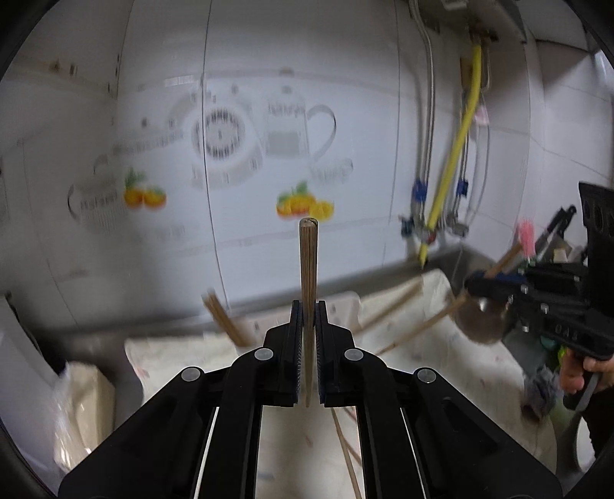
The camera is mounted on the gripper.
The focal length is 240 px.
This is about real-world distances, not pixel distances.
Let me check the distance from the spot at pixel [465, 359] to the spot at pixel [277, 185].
49.7 cm.
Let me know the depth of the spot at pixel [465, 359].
37.6 cm.
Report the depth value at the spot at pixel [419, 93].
35.8 cm.
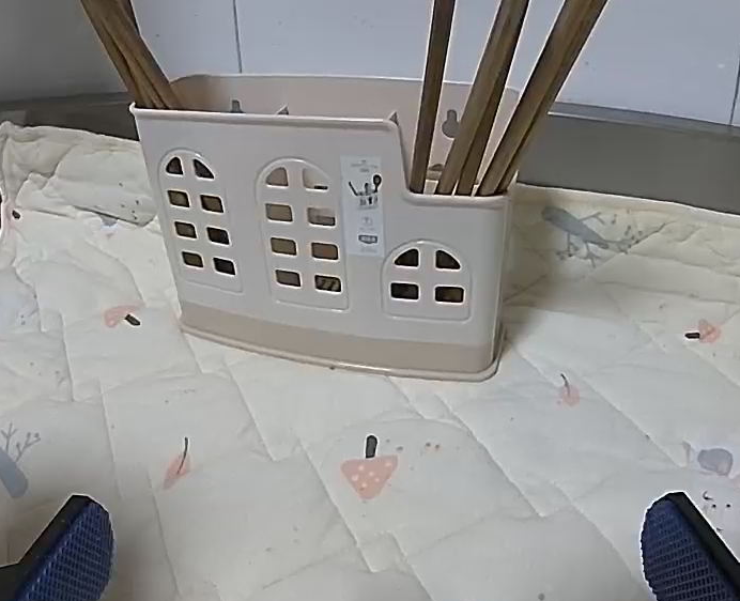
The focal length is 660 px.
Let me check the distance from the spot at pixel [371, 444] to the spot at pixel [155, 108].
19.9 cm.
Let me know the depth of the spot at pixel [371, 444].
31.0 cm.
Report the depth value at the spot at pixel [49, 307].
41.3 cm.
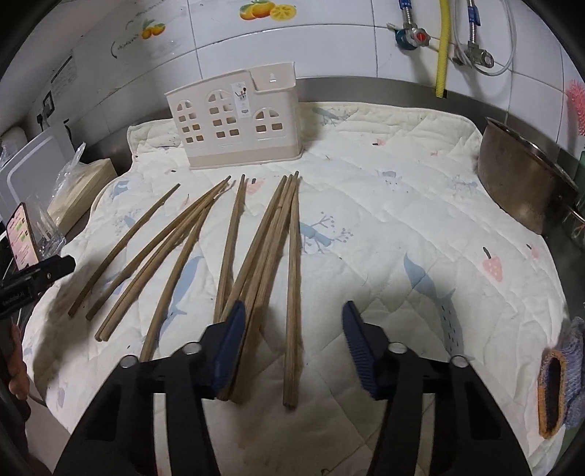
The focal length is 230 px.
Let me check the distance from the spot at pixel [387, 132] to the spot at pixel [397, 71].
13.1 cm.
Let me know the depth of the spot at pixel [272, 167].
29.7 cm.
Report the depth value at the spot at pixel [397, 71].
27.7 cm.
